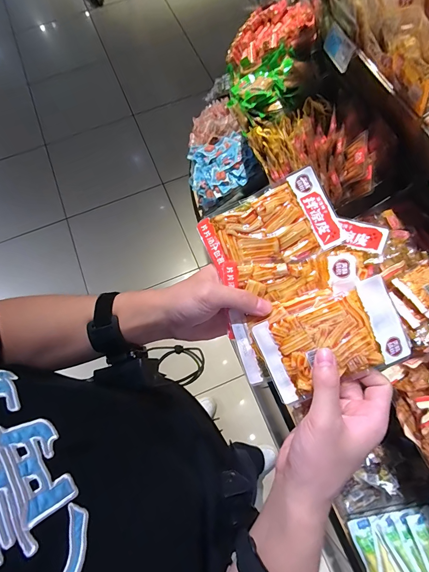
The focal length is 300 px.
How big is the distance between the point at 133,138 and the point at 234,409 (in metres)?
1.785

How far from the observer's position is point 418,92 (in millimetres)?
461

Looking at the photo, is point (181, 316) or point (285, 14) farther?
point (285, 14)

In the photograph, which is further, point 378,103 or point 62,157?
point 62,157

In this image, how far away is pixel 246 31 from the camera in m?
0.908

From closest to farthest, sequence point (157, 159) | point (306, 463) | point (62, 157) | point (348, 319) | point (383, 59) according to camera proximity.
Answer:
point (306, 463)
point (348, 319)
point (383, 59)
point (62, 157)
point (157, 159)

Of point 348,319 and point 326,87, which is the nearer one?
point 348,319

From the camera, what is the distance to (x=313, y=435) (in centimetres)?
24.1

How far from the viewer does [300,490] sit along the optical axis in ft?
0.793

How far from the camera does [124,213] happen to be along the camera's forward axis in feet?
6.065

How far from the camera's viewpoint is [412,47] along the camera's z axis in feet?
1.526

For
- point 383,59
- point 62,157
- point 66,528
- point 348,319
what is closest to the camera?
point 66,528

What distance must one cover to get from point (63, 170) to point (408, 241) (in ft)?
6.899

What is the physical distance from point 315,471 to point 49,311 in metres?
0.296

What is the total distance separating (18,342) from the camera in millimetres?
316

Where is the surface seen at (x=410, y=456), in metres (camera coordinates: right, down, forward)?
(0.469, 0.407, 0.726)

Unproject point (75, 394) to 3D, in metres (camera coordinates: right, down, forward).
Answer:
(-0.143, 0.111, 0.312)

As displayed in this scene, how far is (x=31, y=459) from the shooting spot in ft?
0.695

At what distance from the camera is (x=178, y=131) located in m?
2.168

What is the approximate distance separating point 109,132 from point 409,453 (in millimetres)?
2197

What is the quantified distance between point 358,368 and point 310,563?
15.7 cm

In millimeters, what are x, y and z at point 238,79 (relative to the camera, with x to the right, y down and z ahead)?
(67, -571, 847)

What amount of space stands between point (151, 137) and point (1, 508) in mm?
2321
